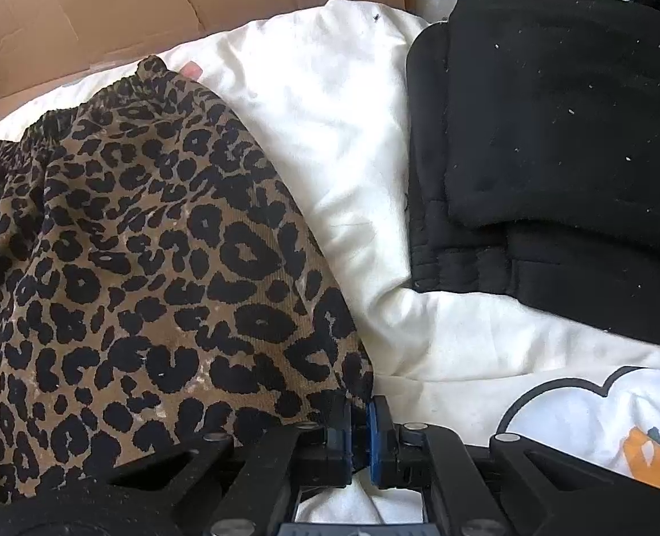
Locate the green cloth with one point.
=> green cloth not found
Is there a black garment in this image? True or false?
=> true
